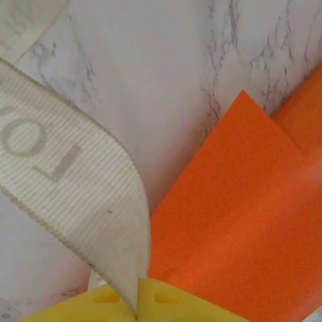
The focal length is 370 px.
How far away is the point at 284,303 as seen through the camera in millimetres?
341

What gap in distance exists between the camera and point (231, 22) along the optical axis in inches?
9.42

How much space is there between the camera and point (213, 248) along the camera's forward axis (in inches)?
10.59

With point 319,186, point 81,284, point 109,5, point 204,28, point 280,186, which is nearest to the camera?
point 109,5

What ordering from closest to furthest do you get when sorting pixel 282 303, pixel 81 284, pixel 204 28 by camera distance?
pixel 204 28 → pixel 81 284 → pixel 282 303

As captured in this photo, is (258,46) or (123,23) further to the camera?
(258,46)

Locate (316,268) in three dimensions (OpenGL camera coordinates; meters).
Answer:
(0.143, -0.099, -0.345)

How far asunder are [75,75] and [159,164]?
0.278 feet

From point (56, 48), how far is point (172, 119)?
0.088m

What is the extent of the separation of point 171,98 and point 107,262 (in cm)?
17.1

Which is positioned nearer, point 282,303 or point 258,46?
point 258,46

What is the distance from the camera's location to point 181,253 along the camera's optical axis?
0.847ft

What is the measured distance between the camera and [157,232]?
0.809ft

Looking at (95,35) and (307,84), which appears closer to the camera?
(95,35)

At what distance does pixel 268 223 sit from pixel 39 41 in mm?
211

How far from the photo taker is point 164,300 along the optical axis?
0.260 ft

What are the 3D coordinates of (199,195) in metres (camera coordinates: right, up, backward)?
(0.025, -0.023, -0.251)

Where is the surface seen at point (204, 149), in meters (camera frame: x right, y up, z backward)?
(0.028, 0.007, -0.242)

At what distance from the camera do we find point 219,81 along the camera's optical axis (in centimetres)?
25.2

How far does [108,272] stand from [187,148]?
0.616 ft

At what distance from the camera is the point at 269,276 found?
12.51 inches

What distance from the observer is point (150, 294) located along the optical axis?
0.079 m

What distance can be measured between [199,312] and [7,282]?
18.4 cm
